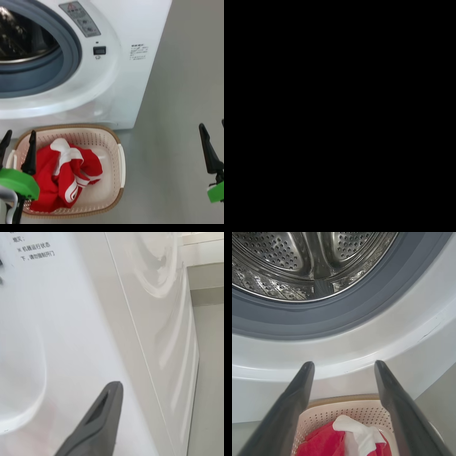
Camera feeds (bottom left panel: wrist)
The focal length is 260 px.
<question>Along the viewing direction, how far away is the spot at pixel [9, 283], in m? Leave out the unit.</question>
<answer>0.276</answer>
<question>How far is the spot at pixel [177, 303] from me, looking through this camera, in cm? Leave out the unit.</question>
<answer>52.4</answer>
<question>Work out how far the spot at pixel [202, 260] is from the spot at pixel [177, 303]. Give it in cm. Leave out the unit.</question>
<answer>77.1</answer>
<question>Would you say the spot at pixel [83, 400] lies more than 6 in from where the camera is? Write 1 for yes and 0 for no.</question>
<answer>1</answer>
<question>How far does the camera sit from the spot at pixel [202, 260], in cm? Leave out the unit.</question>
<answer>117.6</answer>
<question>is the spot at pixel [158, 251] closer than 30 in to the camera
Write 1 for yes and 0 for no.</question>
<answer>1</answer>
